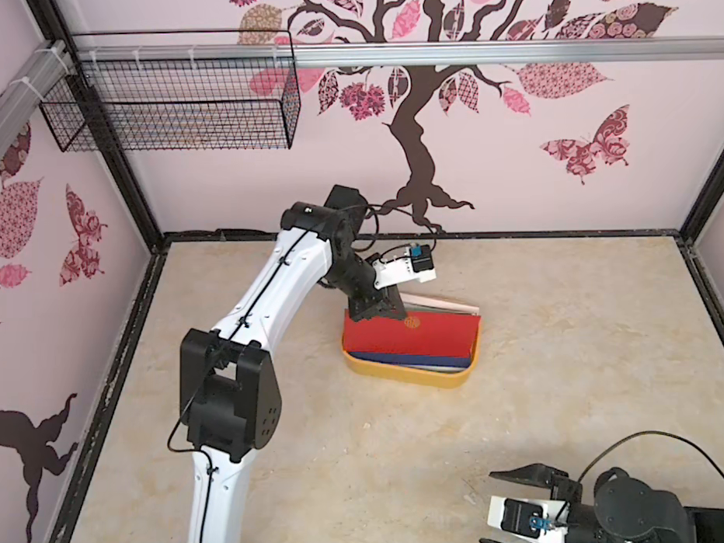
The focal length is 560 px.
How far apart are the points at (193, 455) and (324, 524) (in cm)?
32.2
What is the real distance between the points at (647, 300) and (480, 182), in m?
0.42
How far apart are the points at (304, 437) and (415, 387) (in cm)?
20.8
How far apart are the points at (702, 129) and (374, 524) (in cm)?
94.6
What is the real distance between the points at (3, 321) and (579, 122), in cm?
102.1
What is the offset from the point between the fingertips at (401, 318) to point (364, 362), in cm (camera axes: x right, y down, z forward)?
-6.2, 8.0, 5.9
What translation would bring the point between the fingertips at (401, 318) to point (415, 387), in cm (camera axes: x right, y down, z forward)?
2.6, 12.6, 8.2
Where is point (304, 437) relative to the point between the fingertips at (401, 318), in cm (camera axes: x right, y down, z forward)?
-16.2, 20.4, 3.9
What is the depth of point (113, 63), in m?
0.93
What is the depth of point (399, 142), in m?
1.13
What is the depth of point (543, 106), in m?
1.05
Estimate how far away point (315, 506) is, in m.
0.87
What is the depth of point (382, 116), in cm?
108.3
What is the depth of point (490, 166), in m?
1.17
